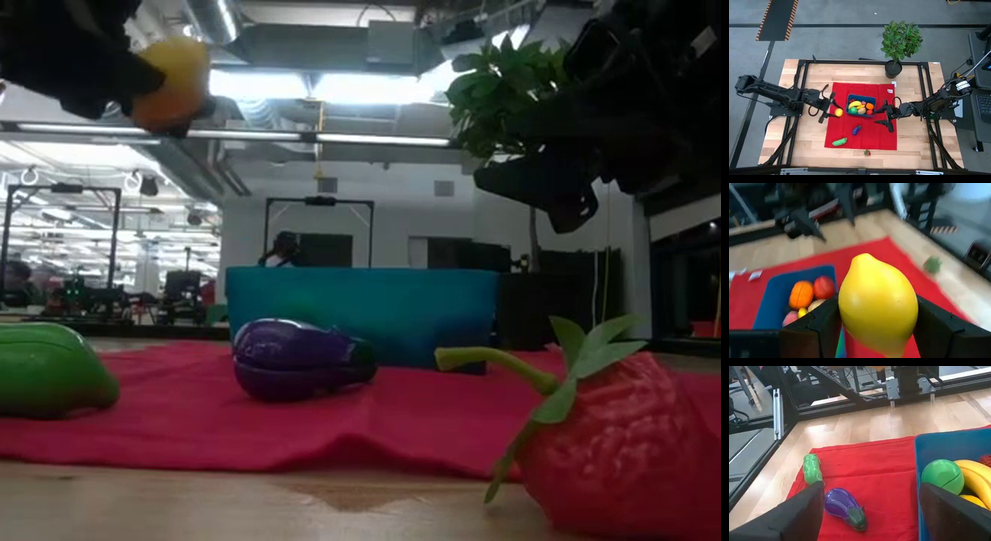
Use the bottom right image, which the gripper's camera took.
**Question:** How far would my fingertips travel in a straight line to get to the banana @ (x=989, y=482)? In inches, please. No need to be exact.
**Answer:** 7 in

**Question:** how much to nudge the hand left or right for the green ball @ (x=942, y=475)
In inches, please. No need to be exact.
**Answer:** 4 in right

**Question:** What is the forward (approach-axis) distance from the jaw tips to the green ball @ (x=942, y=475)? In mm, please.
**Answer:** 112 mm

